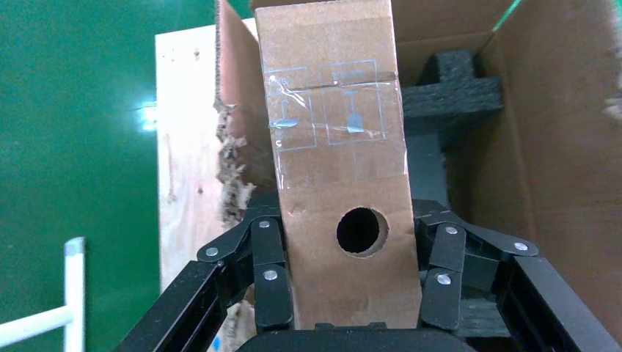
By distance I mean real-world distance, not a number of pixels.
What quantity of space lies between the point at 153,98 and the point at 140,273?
26.3 centimetres

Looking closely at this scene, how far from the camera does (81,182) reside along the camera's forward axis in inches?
19.23

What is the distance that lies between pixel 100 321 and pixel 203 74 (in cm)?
39.9

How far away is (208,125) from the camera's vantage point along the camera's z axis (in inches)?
18.18

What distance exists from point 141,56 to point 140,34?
0.036 m

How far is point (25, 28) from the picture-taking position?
0.515m

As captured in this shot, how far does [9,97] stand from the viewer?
509 millimetres

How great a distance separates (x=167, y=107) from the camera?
1.556ft

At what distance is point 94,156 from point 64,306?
0.224 meters

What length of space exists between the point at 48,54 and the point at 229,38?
0.503 meters

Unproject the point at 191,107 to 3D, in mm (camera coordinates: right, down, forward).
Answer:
(-176, -107, 468)

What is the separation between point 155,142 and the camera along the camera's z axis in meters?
0.479

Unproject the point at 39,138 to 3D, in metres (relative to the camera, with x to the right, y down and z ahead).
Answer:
(-0.430, -0.066, 0.500)

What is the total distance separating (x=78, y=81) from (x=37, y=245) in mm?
264

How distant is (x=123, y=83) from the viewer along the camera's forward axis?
1.611 feet

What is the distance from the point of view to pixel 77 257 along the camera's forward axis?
475 millimetres

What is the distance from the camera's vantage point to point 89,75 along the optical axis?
498 millimetres

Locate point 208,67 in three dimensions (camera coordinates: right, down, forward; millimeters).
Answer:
(-153, -166, 471)
